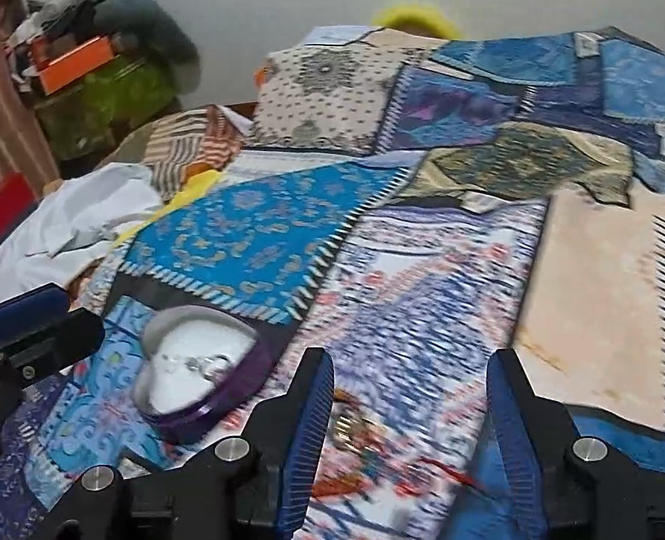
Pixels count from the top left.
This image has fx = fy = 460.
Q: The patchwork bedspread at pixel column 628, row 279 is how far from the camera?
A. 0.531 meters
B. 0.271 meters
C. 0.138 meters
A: B
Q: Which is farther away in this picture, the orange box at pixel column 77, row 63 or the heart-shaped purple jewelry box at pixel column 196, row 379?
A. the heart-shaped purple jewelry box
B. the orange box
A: B
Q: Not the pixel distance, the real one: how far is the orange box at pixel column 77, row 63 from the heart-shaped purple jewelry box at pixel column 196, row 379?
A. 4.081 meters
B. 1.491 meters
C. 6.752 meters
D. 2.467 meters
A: B
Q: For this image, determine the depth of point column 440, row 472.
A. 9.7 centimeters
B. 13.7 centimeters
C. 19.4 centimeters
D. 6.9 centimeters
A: C
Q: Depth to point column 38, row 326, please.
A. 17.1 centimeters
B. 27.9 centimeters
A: A
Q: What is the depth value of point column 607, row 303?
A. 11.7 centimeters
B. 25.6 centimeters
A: B
